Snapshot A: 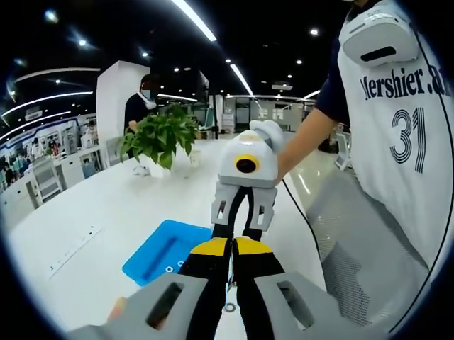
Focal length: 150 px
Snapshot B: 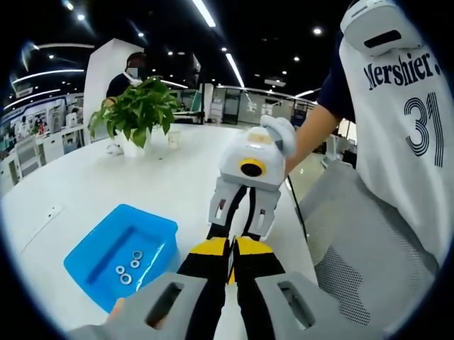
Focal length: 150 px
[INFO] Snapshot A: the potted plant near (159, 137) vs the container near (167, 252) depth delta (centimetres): 24.4
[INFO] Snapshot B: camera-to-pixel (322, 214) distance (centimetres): 27.5
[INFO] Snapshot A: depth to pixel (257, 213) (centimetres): 17.5
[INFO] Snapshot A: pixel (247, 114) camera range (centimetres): 546.1
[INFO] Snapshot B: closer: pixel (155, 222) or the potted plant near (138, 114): pixel (155, 222)
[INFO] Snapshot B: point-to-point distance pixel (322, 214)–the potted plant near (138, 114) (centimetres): 57.9
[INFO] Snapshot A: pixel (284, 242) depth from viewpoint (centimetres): 30.5
